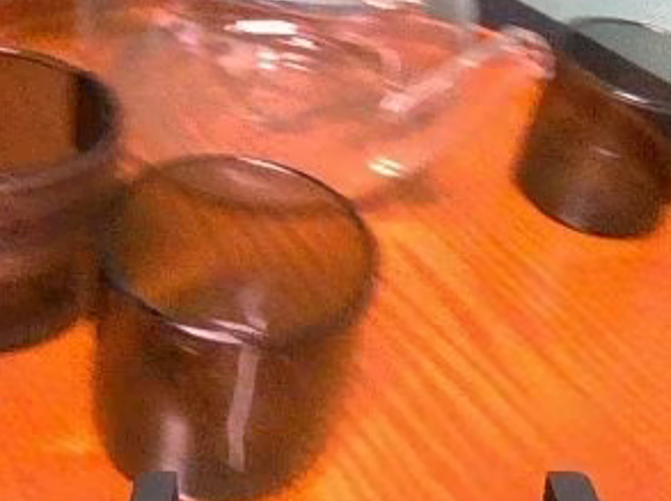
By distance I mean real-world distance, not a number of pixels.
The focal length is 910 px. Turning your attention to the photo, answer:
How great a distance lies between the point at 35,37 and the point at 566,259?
23.7 cm

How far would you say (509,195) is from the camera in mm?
349

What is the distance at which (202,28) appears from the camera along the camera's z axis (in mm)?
279

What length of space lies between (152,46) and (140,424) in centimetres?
13.3

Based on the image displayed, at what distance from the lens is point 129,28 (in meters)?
0.291

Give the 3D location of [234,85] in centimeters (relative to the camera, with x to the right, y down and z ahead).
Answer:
(-3.2, -5.2, 28.1)

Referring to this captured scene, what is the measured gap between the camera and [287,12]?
0.275 m

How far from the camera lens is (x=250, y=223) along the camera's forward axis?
0.239 m

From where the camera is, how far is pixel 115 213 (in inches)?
8.41

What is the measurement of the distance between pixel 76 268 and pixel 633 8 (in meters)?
0.366

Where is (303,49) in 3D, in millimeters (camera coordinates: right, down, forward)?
(-10, -62, 276)

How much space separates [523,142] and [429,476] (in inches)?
6.30

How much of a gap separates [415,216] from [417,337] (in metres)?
0.063

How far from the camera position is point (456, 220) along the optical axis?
1.085 ft

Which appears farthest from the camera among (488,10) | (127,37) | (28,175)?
(488,10)

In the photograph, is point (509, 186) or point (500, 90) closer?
point (500, 90)

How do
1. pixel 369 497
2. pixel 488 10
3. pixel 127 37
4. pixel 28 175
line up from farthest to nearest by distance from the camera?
pixel 488 10
pixel 127 37
pixel 369 497
pixel 28 175

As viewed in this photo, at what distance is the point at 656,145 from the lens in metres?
0.313

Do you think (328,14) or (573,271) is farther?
(573,271)

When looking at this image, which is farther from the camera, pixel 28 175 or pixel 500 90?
pixel 500 90

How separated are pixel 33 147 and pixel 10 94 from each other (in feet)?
0.058

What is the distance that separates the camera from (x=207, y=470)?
0.211 meters

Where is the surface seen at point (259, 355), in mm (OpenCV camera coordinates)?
(-15, 21, 184)
